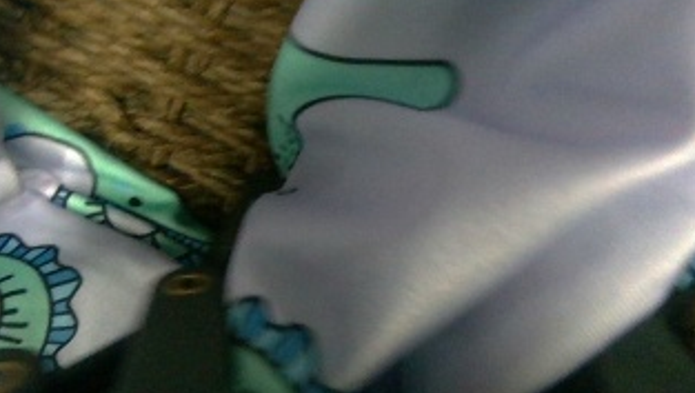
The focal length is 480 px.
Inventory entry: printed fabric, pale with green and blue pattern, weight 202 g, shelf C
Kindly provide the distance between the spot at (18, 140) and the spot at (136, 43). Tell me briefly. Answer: Roughly 1.1 inches in a straight line.
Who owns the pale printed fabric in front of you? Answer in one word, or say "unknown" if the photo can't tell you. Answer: Unknown
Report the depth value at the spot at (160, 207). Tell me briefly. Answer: Estimated at 3.8 inches.
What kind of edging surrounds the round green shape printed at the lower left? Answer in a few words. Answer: A blue, ruffled-looking border
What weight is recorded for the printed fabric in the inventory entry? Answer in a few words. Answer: 202 g
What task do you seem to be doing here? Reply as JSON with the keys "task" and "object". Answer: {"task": "handling or manipulating fabric", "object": "pale printed cloth"}
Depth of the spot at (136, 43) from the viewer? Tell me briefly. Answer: 3.5 inches.
